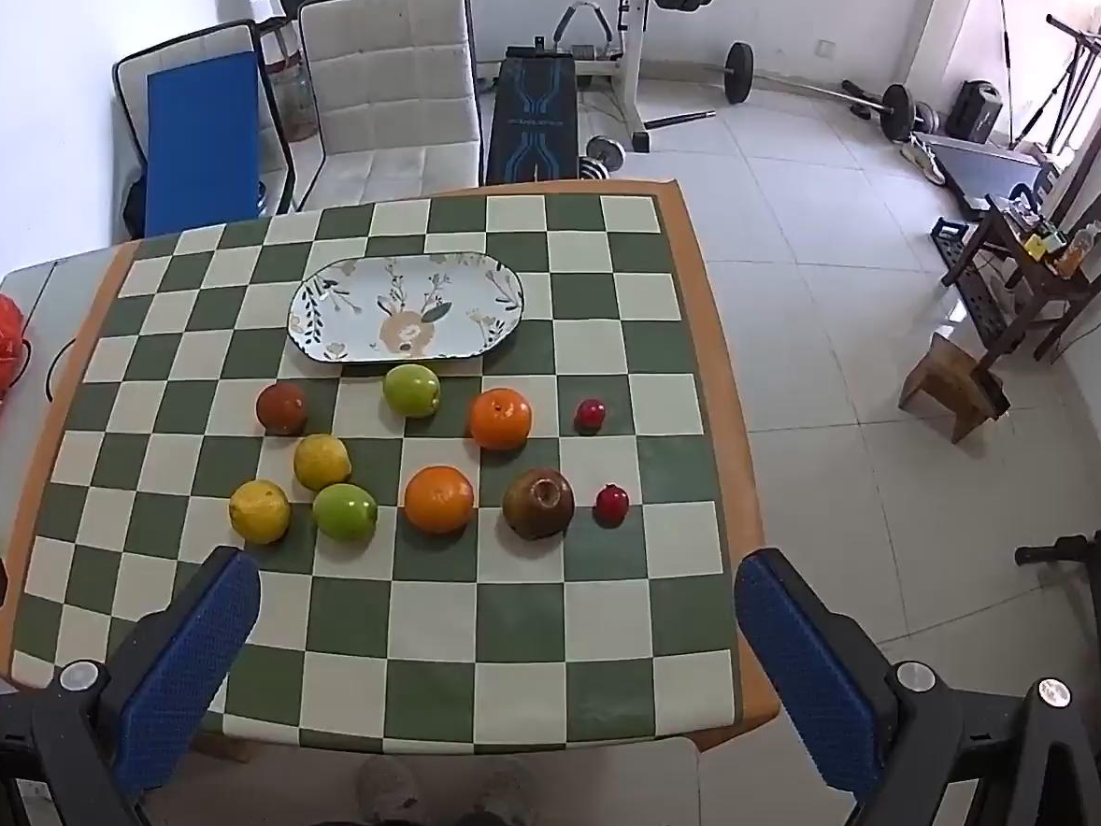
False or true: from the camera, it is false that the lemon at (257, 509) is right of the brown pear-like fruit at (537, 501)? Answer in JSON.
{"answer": "true"}
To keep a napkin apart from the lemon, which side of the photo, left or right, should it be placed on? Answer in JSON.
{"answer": "right"}
